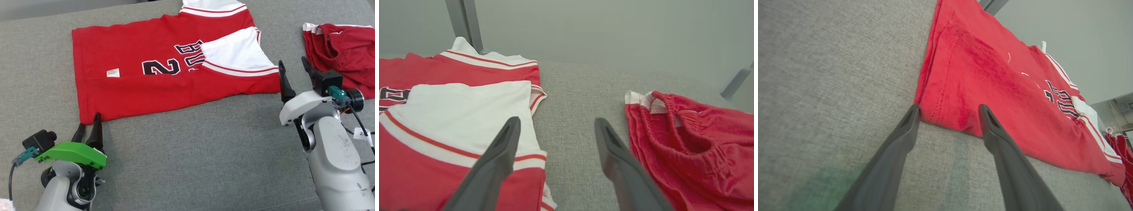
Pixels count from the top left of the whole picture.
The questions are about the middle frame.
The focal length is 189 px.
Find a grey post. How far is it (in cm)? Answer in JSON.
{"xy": [461, 9], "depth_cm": 50.8}
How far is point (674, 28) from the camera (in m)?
0.551
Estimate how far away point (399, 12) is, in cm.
49.7
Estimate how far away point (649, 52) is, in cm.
59.9
